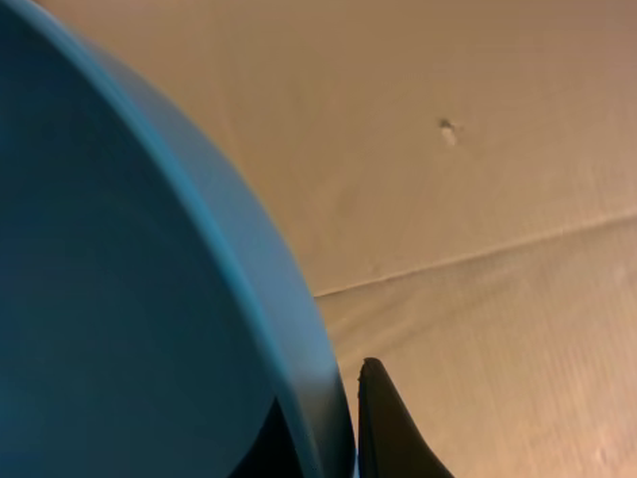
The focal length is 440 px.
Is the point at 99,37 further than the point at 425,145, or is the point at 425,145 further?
the point at 99,37

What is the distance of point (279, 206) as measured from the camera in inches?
17.37

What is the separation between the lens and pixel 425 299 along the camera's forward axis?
0.412 metres

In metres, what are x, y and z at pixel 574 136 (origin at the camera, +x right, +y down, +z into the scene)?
(0.211, -0.085, 0.349)

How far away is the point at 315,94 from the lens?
411mm

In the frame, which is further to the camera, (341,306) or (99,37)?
(99,37)

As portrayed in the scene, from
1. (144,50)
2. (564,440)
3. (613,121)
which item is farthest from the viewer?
(144,50)

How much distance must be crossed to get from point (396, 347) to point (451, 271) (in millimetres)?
93

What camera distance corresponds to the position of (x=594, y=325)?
36.8 cm

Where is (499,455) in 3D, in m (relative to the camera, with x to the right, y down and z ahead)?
(0.176, 0.210, 0.416)

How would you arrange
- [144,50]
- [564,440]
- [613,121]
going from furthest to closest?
[144,50] > [564,440] > [613,121]

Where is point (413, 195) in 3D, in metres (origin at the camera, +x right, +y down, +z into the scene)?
(0.087, -0.040, 0.398)

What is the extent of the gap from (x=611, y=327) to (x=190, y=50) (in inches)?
18.55

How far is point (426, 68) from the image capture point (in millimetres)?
376

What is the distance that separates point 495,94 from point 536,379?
10.17 inches

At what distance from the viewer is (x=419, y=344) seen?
42.1 cm

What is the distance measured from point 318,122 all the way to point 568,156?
221 mm

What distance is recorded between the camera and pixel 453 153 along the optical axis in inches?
14.98

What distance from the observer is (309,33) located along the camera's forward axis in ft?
1.324

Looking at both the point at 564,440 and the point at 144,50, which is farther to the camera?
the point at 144,50

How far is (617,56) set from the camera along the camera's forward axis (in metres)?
0.330

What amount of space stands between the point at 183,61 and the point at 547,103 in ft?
1.135

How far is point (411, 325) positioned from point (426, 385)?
0.062 meters
